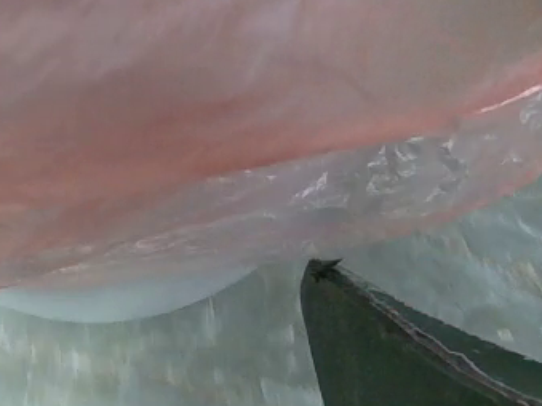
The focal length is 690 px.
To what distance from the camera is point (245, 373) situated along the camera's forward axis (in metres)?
0.231

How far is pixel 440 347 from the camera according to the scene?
101 millimetres

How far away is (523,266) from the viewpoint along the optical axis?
0.246 meters

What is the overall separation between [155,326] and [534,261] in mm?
125

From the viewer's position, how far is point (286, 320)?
238 millimetres

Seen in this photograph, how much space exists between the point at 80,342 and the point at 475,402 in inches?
6.86

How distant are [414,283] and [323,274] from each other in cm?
10.7

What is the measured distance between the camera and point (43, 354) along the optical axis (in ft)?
0.761

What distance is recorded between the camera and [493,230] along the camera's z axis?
0.818ft

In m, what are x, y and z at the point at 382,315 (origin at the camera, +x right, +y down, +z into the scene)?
(0.017, 0.018, 0.115)

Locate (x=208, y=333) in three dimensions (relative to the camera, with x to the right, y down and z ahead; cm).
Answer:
(-2.2, 4.4, 23.6)

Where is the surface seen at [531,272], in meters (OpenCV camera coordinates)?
(0.080, 0.022, 0.245)

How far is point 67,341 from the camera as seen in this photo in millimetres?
234

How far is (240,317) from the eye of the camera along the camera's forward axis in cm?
23.8

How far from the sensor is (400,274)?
0.244 meters
